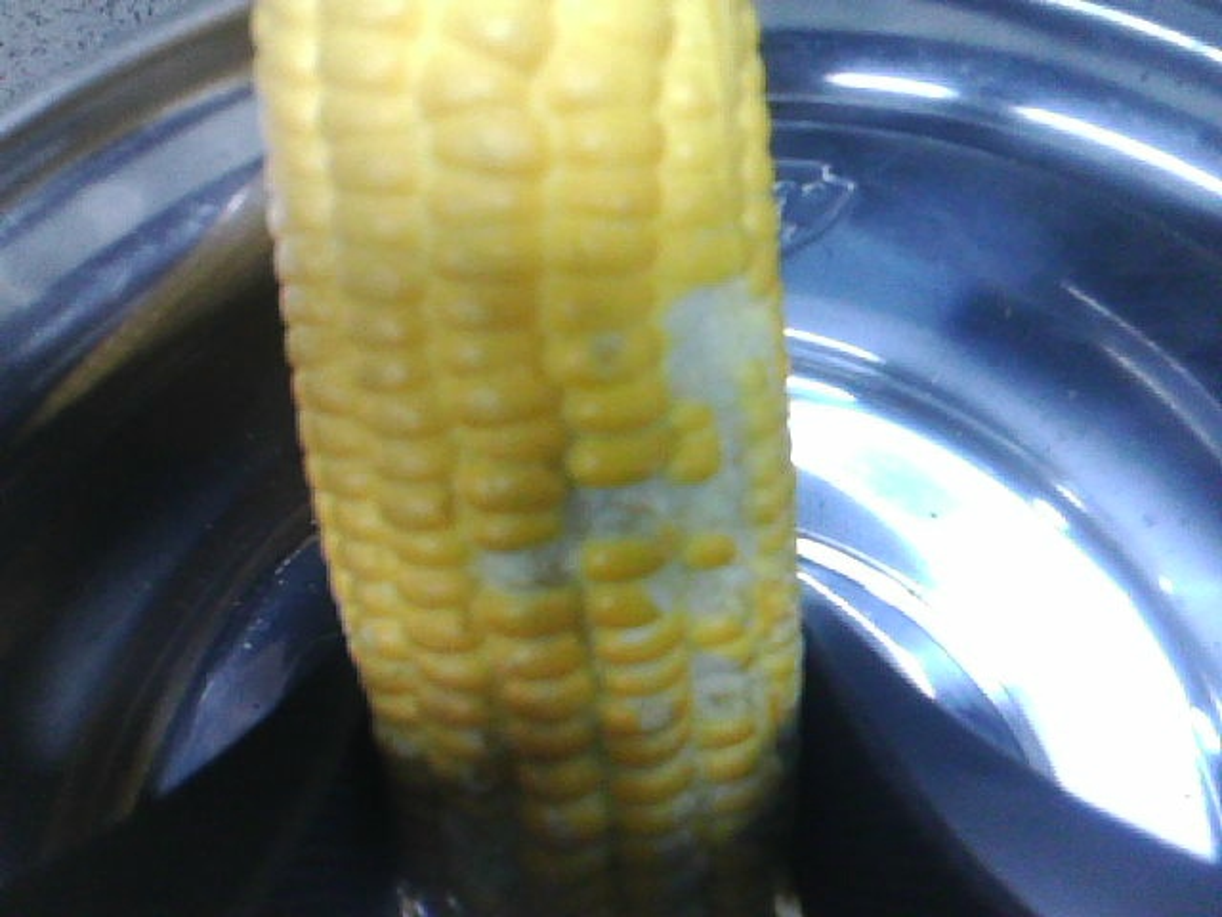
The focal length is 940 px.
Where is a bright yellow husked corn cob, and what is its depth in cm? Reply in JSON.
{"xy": [524, 230], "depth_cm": 7.0}
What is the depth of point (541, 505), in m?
0.077
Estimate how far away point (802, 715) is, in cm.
9.6
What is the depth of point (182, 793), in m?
0.080
